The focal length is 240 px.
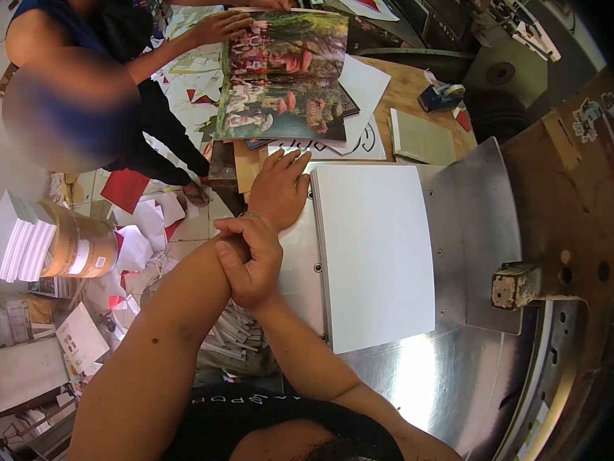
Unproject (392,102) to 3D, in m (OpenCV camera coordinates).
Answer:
(0.246, -0.350, 0.563)

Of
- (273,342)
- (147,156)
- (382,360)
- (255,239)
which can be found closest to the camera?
(255,239)

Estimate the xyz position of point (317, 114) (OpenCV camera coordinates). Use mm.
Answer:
(29, -265, 502)

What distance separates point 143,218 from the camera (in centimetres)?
105.9

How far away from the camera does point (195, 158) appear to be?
0.971m

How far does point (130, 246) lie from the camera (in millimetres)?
1009

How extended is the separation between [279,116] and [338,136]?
0.141 meters

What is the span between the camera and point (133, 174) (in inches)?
42.68

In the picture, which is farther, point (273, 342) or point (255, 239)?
point (273, 342)

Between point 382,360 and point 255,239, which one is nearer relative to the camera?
point 255,239

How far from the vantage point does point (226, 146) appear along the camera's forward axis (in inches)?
21.04

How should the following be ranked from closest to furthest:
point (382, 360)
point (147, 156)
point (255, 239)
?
point (255, 239), point (382, 360), point (147, 156)

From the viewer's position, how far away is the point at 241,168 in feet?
1.672

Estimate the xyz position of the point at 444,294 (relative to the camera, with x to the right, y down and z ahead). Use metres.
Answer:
(0.301, 0.135, 0.438)

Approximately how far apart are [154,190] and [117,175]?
0.310 m

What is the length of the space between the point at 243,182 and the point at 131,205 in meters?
0.999

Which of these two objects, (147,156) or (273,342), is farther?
(147,156)

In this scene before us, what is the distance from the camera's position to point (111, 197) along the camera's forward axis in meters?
1.032

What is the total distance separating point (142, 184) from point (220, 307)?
122.0 cm

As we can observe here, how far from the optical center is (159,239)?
1.053 metres

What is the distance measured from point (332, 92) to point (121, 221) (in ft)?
4.063

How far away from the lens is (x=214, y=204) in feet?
3.818

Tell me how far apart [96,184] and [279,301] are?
4.730 ft
